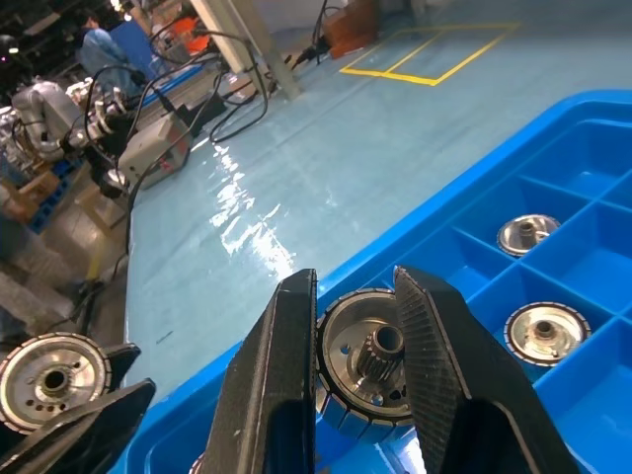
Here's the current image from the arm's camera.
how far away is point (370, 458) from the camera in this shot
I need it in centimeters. roughly 20.5 cm
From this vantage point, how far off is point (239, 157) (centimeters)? roughly 66.3 cm
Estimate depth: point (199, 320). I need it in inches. roughly 15.0 in
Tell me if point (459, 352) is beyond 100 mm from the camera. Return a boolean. false
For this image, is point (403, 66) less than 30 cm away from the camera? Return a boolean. false
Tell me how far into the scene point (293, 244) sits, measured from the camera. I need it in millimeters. roughly 400 mm
